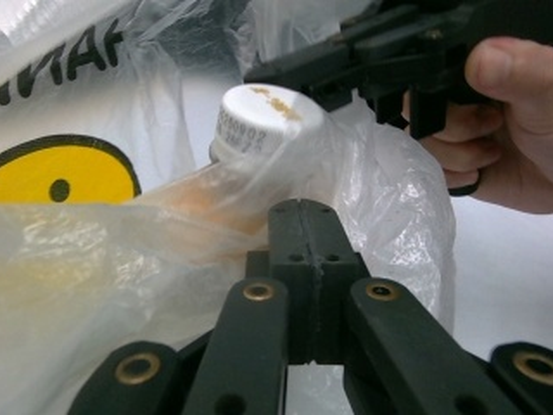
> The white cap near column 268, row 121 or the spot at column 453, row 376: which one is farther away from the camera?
The white cap near column 268, row 121.
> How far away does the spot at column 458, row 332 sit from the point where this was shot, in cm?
28 centimetres.
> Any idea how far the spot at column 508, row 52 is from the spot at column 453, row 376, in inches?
6 inches.
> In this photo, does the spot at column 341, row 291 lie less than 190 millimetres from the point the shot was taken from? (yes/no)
Yes.
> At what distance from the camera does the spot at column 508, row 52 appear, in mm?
146 millimetres.
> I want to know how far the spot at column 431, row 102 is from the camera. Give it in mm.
174 millimetres.
